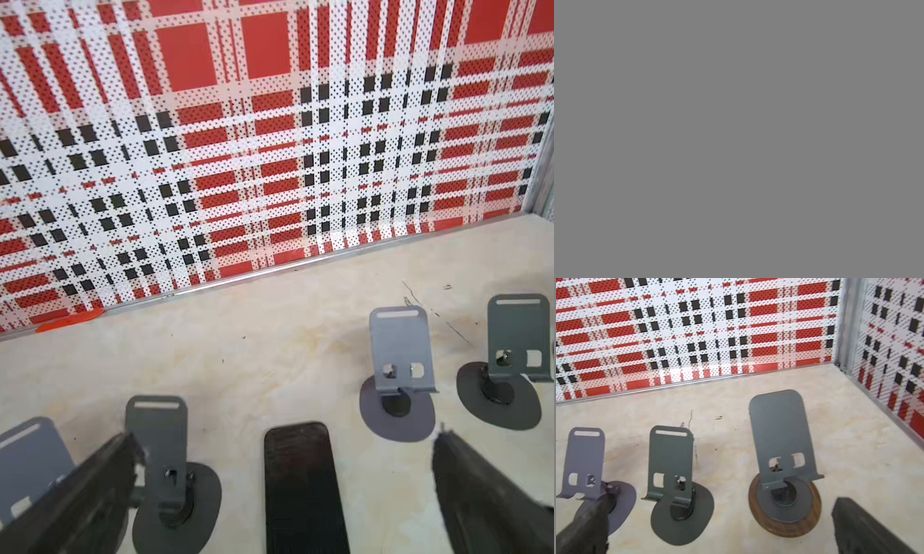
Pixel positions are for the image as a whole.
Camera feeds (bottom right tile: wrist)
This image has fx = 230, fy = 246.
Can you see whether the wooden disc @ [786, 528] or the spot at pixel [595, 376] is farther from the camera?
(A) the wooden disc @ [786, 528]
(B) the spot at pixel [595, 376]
B
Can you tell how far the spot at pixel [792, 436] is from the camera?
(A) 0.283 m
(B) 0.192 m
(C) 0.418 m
A
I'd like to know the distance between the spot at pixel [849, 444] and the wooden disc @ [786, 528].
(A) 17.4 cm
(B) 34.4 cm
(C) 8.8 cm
A
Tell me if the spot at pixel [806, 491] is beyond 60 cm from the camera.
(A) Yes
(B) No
B
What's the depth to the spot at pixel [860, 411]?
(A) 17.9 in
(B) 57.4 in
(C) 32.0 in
A
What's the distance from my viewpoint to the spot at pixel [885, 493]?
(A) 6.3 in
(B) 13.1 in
B
